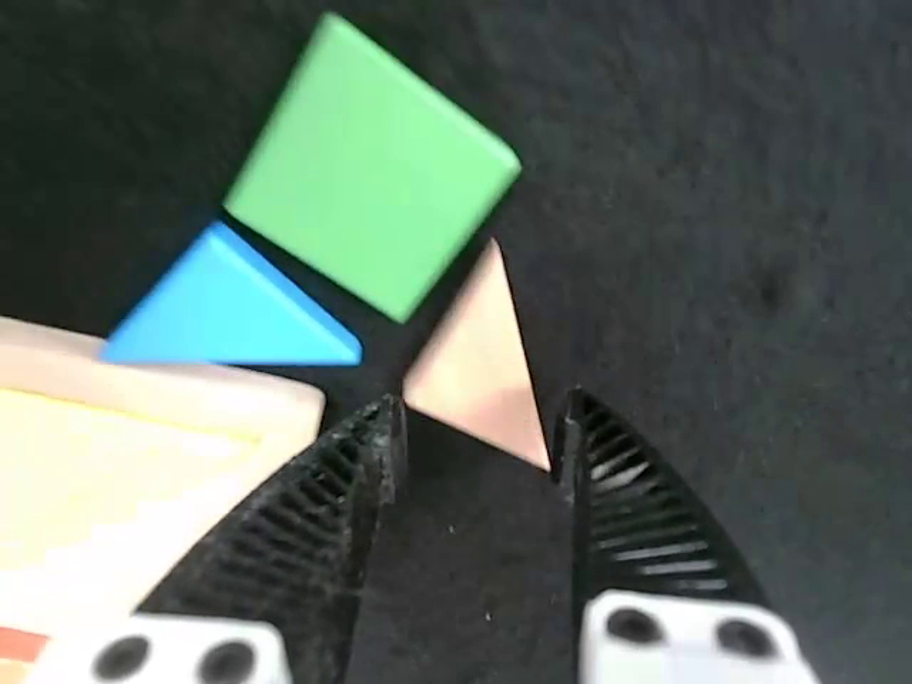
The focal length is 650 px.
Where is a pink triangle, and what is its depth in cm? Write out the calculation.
Pixel: (478, 374)
Edges: (404, 381), (524, 354)
Apparent size = sqrt((524 - 404)**2 + (381 - 354)**2) = 123 px
Physical size ~ 2.7 cm
Distance from the camera = focal length * physical size / apparent size = 650 * 2.7 / 123 = 14.3 cm
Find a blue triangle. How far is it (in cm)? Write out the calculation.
Pixel: (228, 307)
Edges: (232, 230), (232, 364)
Apparent size = 364 - 230 = 134 px
Physical size ~ 2.7 cm
Distance from the camera = focal length * physical size / apparent size = 650 * 2.7 / 134 = 13.1 cm
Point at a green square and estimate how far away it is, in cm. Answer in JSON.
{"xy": [372, 164], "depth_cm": 11.5}
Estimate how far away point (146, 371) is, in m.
0.13
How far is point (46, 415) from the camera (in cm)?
13.6
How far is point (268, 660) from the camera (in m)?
0.07
